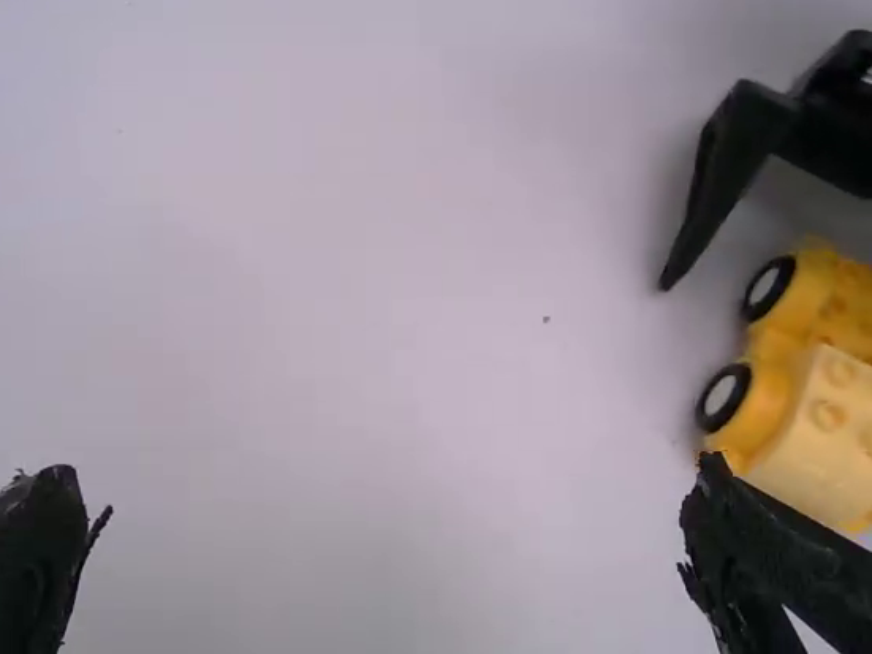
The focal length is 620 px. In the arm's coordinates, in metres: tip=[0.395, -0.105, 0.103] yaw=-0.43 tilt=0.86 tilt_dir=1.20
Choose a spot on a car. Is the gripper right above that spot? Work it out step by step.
Car: pixel (820, 422)
Spot straight below the gripper: (408, 524)
Error right in the picture ≈ 0.130 m
Error up in the picture ≈ 0.028 m
Picture right, in the arm's axes = (cos(yaw), sin(yaw)) = (cos(-0.43), sin(-0.43)) = (0.909, -0.417)
Picture up, in the arm's axes = (-sin(yaw), cos(yaw)) = (0.417, 0.909)
Move = error right × picture right + error up × picture up = 0.130 × (0.909, -0.417) + 0.028 × (0.417, 0.909) = (0.130, -0.029) m
Target = tip + move = (0.395, -0.105) + (0.130, -0.029) = (0.525, -0.134) m
Distance to move = √(0.130² + (-0.029)²) = 0.133 m
Lined up (within 0.02 m)? 0.133 ≥ 0.02, so no
